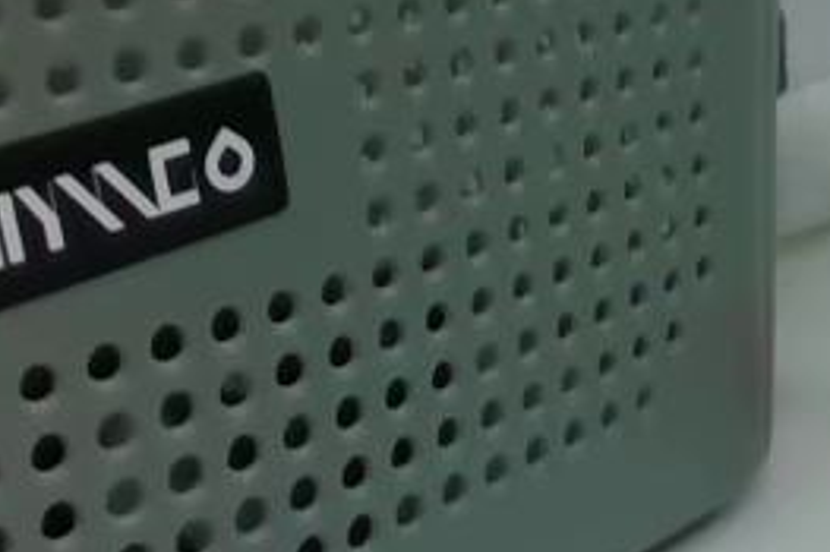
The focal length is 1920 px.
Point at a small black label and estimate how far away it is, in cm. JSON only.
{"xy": [26, 219], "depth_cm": 26.1}
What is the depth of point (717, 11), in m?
0.364
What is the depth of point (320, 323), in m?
0.299
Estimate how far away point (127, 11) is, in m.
0.268
